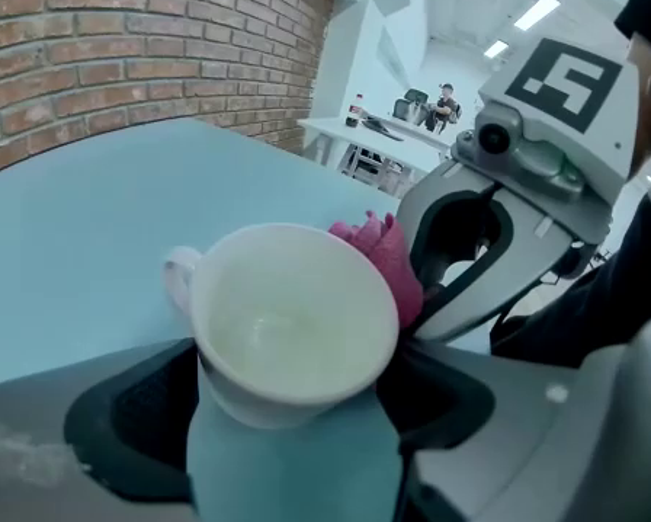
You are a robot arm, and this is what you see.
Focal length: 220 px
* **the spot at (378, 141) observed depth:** 82.7 cm.
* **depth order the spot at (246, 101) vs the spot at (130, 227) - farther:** The spot at (246, 101).
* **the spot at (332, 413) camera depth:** 14.0 cm.
